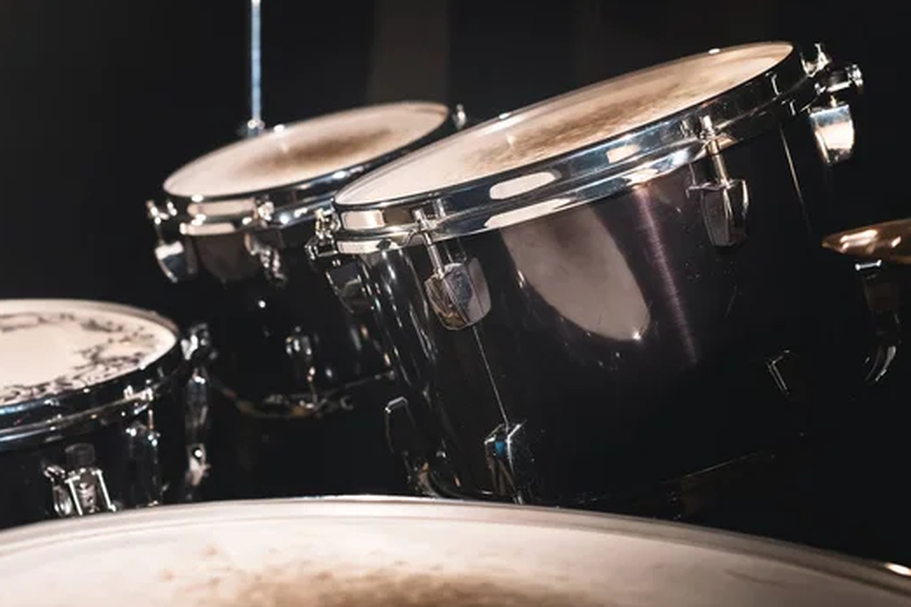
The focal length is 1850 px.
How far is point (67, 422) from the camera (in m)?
1.173
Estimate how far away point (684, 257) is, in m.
1.073
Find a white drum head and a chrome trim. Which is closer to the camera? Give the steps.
White drum head: at (566, 124), depth ≈ 124.5 cm
Chrome trim: at (595, 161), depth ≈ 105.6 cm
Depths: 105.6 < 124.5
Closer: chrome trim
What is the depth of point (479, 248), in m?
1.089
